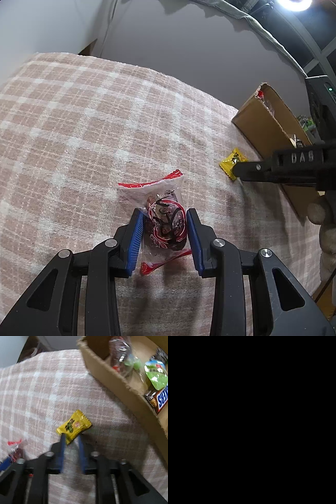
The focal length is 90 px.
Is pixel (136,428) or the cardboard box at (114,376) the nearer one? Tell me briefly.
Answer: The cardboard box at (114,376) is nearer the lens.
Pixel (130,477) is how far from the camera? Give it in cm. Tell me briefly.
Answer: Close to 5.8 cm.
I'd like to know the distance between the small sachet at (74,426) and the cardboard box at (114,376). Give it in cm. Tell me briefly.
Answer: I'd say 7.7 cm.
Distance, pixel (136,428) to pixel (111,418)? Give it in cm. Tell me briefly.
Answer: Estimated: 3.6 cm.
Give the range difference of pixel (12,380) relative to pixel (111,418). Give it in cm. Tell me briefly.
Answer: Roughly 3.2 cm farther from the camera.
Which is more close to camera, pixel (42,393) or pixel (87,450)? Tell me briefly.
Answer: It's pixel (87,450).
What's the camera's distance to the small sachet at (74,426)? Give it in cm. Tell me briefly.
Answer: It's about 11.4 cm away.
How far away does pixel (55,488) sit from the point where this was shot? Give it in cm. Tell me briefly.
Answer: The depth is 12.5 cm.
